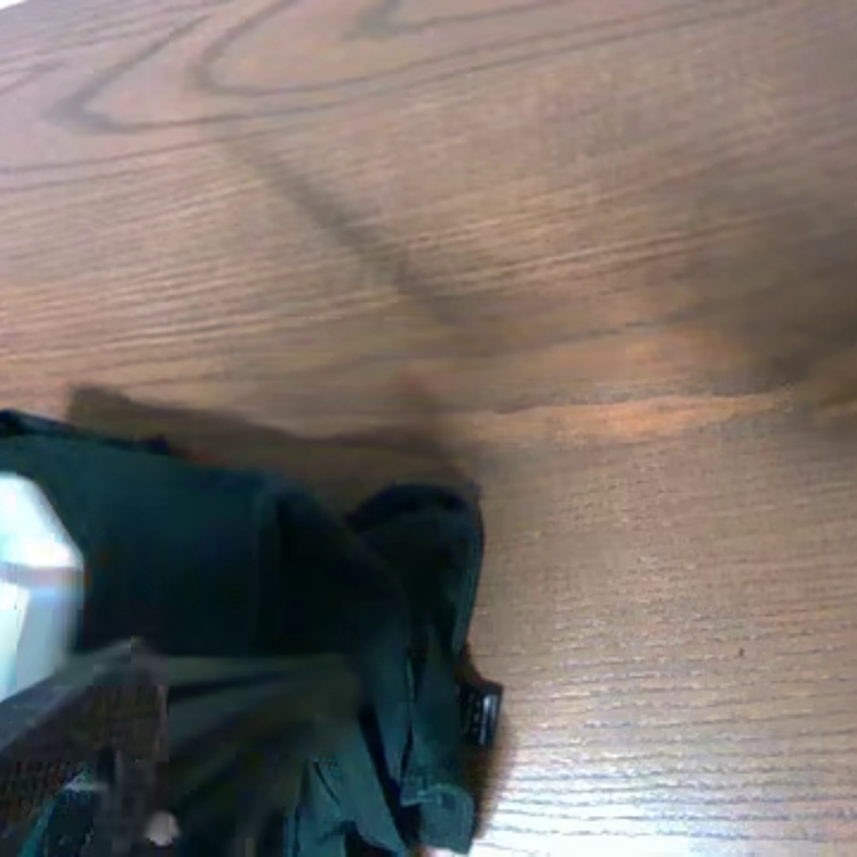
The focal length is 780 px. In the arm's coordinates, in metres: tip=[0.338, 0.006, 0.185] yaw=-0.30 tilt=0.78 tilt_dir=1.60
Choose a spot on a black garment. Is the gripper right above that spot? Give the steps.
Black garment: pixel (229, 572)
Spot straight below the gripper: (708, 679)
Error right in the image ≈ -0.165 m
Error up in the image ≈ 0.035 m
Image right, in the arm's axes = (cos(yaw), sin(yaw)) = (cos(-0.30), sin(-0.30)) = (0.955, -0.296)
Image up, in the arm's axes = (-sin(yaw), cos(yaw)) = (0.296, 0.955)
Move = error right × image right + error up × image up = -0.165 × (0.955, -0.296) + 0.035 × (0.296, 0.955) = (-0.147, 0.082) m
New position = tip + move = (0.338, 0.006) + (-0.147, 0.082) = (0.191, 0.088) m
Length of the move = √((-0.147)² + 0.082²) = 0.168 m
Lined up (within 0.02 m)? 0.168 ≥ 0.02, so no
